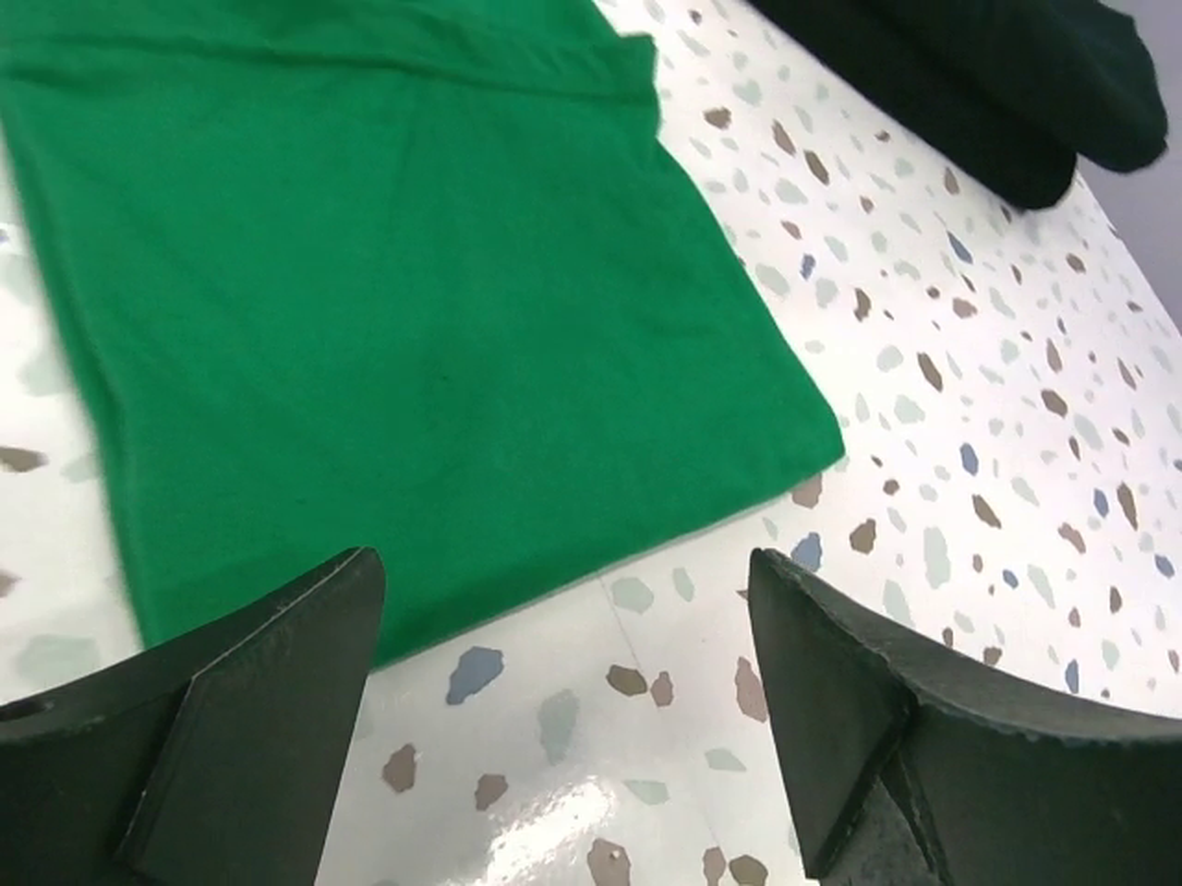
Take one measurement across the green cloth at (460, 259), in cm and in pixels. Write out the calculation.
True size ~ 21.6 cm
Endpoints: (73, 366), (696, 194)
Apparent size = sqrt((696 - 73)**2 + (366 - 194)**2) = 646 px
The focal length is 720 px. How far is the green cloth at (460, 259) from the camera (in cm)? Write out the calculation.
Depth = focal length * true size / apparent size = 720 * 21.6 / 646 = 24.1 cm
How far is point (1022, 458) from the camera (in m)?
0.356
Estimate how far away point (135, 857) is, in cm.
6.9
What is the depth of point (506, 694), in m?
0.200
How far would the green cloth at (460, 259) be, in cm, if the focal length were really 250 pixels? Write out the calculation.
Depth = focal length * true size / apparent size = 250 * 21.6 / 646 = 8.4 cm
